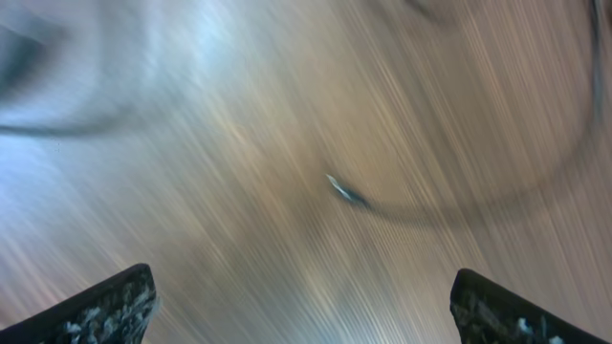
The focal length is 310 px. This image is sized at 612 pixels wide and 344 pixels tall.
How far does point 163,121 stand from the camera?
0.178 meters

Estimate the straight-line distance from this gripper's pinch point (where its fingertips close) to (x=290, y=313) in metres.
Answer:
0.136

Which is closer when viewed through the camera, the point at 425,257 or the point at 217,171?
the point at 217,171

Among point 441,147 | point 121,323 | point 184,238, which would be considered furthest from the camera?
point 441,147

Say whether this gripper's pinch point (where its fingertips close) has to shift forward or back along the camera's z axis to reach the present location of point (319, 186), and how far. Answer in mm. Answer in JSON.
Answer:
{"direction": "forward", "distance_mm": 111}

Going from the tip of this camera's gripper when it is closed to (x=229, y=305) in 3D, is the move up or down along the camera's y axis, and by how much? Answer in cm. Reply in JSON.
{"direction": "down", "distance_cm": 5.4}

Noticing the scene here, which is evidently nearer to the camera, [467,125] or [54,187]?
[54,187]

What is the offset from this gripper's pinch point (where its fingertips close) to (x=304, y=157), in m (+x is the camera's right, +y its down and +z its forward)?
(0.000, -0.044, 0.105)

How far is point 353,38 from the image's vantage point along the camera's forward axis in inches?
7.75

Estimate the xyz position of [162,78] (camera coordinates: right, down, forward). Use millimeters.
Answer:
(-82, -53, 174)

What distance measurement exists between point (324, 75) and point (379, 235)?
0.117 meters

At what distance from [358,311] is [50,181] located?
212mm

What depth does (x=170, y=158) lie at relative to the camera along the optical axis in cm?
18.1

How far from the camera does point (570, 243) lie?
26.9cm

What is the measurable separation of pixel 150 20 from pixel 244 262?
0.152 meters

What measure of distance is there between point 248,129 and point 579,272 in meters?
0.318

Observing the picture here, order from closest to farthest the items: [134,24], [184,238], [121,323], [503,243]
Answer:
[121,323], [134,24], [184,238], [503,243]

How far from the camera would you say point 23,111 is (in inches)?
6.33

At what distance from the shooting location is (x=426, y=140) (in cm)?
22.0

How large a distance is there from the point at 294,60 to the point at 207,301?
0.532ft

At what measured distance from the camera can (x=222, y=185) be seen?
0.191 metres

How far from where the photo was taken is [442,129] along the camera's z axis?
222 millimetres

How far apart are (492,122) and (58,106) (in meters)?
0.281

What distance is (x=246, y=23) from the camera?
0.592ft

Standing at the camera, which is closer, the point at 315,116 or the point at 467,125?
the point at 315,116

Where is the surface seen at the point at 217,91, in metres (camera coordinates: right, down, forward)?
(-0.052, -0.048, 0.182)

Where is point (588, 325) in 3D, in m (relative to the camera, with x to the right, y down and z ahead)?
(0.266, 0.144, 0.290)
